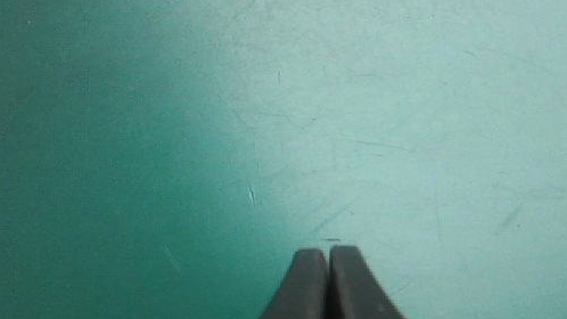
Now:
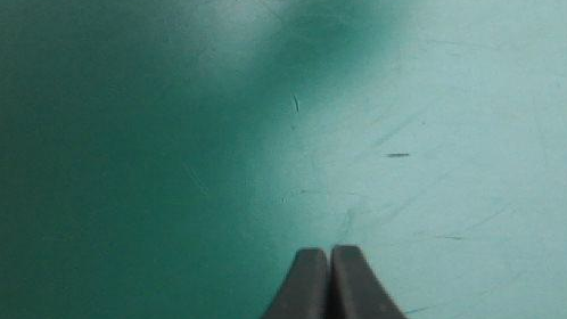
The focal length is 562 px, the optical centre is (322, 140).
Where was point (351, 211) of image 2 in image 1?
hidden
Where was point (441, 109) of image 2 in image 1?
[366, 202]
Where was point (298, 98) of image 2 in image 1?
[254, 189]
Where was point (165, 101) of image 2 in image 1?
[143, 191]
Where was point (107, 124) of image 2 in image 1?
[95, 210]
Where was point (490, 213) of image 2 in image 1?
[398, 288]
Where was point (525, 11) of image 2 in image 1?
[435, 119]
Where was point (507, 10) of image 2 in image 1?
[421, 117]
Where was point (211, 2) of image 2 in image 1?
[179, 99]
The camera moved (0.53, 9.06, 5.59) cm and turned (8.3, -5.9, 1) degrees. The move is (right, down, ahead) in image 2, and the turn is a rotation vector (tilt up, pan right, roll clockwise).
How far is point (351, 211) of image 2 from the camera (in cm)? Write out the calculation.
In image 1: hidden, so can't triangulate
Depth: about 22.8 cm
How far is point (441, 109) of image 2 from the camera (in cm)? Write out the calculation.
In image 1: (366, 202)
Lens distortion: small
With the camera's turn undone = (366, 202) rotated by (-8.3, 5.9, -1) degrees = (429, 287)
Parallax in y = 287 - 109 = 178 px
Pixels from centre = 287 - 140 = 147 px
Depth = (focal length * move down - pixels from centre * move ahead) / parallax = (562 * 9.06 - 147 * 5.59) / 178 = (5091.72 - 821.73) / 178 = 4269.99 / 178 = 24.0 cm
